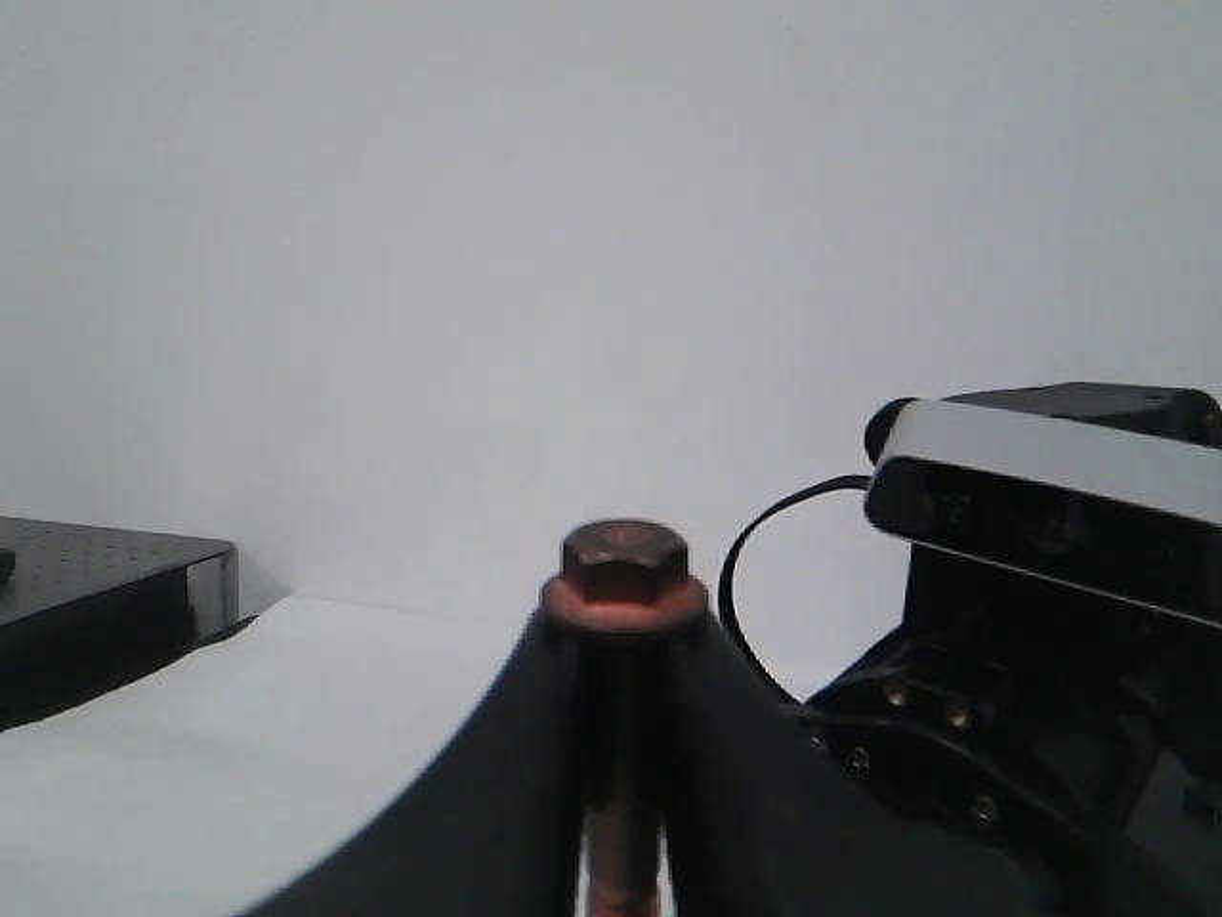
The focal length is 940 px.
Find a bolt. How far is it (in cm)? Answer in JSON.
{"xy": [621, 575], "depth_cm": 10.6}
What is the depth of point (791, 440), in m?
0.732
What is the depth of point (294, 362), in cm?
83.9
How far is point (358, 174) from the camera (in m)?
0.803
